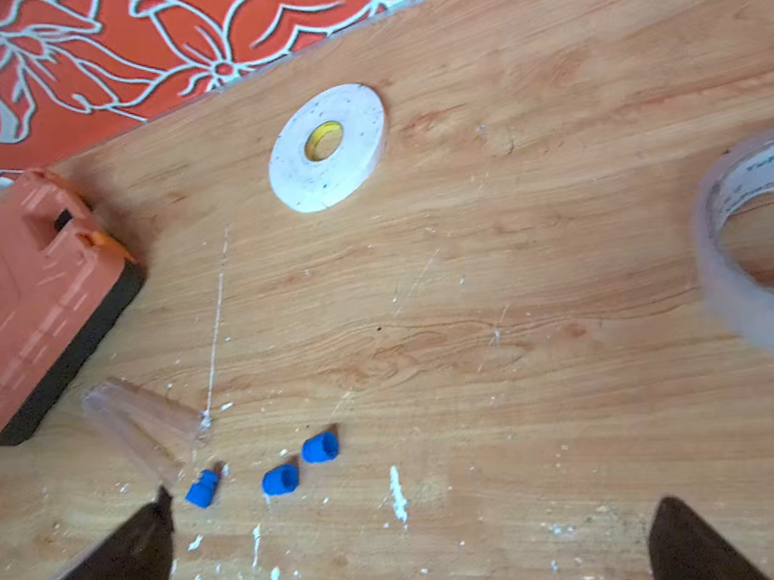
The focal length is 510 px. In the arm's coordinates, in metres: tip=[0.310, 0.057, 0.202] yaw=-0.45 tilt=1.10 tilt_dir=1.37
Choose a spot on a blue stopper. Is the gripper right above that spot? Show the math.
Blue stopper: at (281, 481)
Going straight down, the gripper lands at: (594, 567)
Offset right in the image ~ -0.179 m
Offset up in the image ~ 0.044 m
Image right, in the arm's axes = (cos(yaw), sin(yaw)) = (cos(-0.45), sin(-0.45)) = (0.900, -0.435)
Image up, in the arm's axes = (-sin(yaw), cos(yaw)) = (0.435, 0.900)
Move = offset right * image right + offset up * image up = -0.179 * (0.900, -0.435) + 0.044 * (0.435, 0.900) = (-0.142, 0.117) m
Target = tip + move = (0.310, 0.057) + (-0.142, 0.117) = (0.168, 0.174) m
Length of the move = sqrt((-0.142)**2 + 0.117**2) = 0.184 m
Lined up (within 0.02 m)? 0.184 >= 0.02, so no
